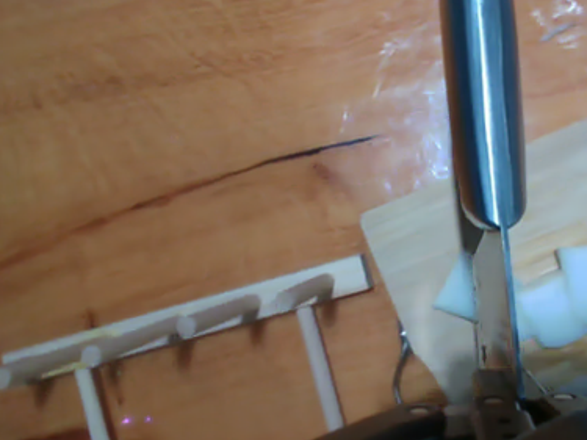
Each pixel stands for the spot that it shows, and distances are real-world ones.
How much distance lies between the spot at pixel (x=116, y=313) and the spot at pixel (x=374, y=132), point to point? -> ~18.3 cm.
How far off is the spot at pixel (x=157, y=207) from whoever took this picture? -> ~42.4 cm.
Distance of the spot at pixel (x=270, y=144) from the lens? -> ~40.9 cm.
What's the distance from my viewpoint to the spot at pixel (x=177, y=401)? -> ~41.7 cm.
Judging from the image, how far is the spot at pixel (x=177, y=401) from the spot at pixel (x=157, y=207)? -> ~11.2 cm.
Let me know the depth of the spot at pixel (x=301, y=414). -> ~40.0 cm.
